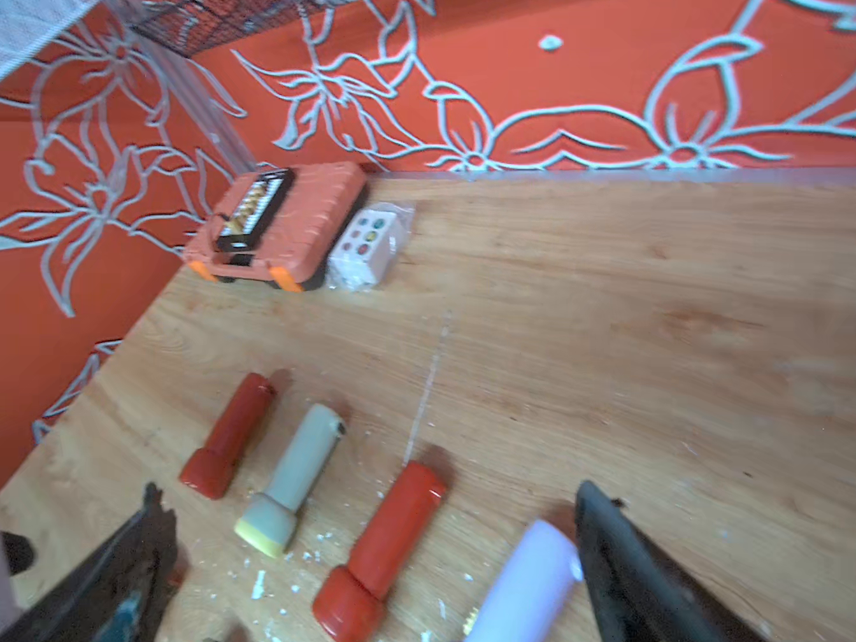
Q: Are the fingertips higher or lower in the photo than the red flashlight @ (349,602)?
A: higher
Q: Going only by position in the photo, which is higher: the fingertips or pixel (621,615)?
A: the fingertips
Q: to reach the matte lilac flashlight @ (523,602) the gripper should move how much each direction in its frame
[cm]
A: right by 9, then down by 19, then forward by 9
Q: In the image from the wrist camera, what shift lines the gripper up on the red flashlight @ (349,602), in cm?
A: left by 2, then down by 23
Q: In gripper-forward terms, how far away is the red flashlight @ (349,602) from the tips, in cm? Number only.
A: 11
